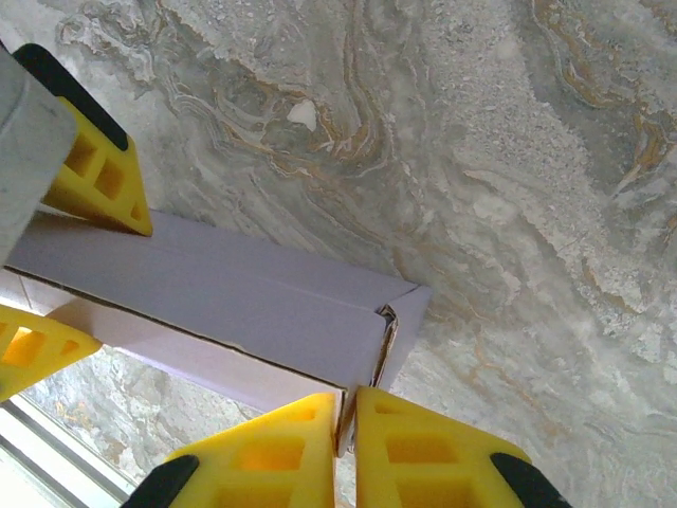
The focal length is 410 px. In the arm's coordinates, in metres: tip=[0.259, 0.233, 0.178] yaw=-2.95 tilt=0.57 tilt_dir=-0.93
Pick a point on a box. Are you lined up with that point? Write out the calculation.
Box: at (267, 323)
Where the gripper would land: (415, 327)
Error right in the image ≈ -0.017 m
Error up in the image ≈ 0.020 m
Image right, in the arm's axes = (cos(yaw), sin(yaw)) = (cos(-2.95), sin(-2.95)) = (-0.982, -0.190)
Image up, in the arm's axes = (-sin(yaw), cos(yaw)) = (0.190, -0.982)
Move = error right × image right + error up × image up = -0.017 × (-0.982, -0.190) + 0.020 × (0.190, -0.982) = (0.020, -0.016) m
Target = tip + move = (0.259, 0.233) + (0.020, -0.016) = (0.279, 0.217) m
Distance to move = √(0.020² + (-0.016)²) = 0.026 m
Lined up (within 0.02 m)? 0.026 ≥ 0.02, so no
